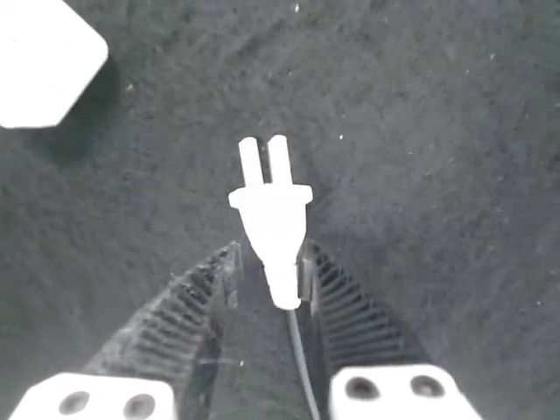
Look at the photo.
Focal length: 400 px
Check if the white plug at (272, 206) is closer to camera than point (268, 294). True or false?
True
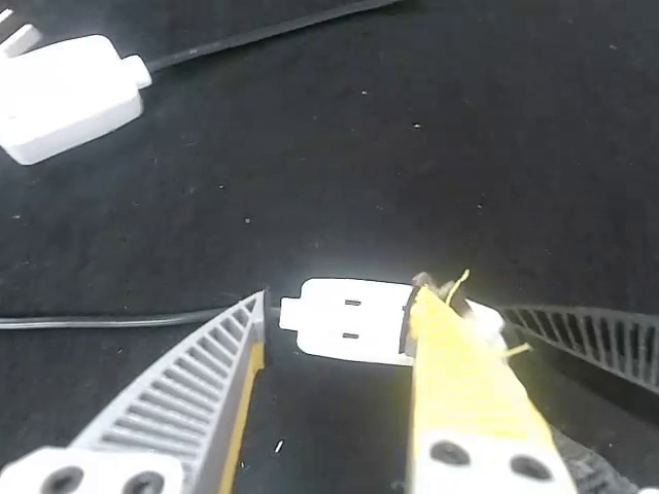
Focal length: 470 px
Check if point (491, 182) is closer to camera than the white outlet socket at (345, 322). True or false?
False
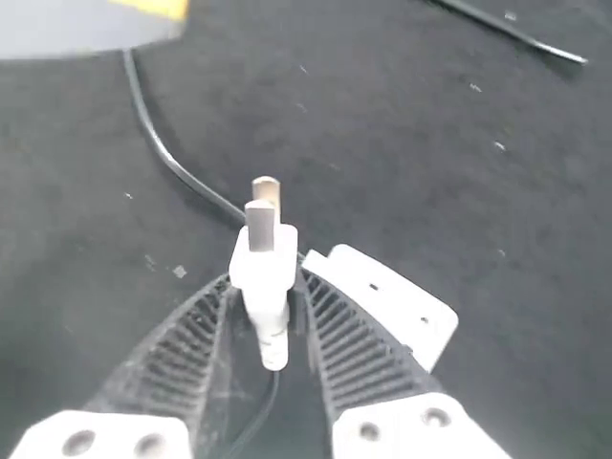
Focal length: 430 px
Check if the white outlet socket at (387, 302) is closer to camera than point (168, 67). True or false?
True
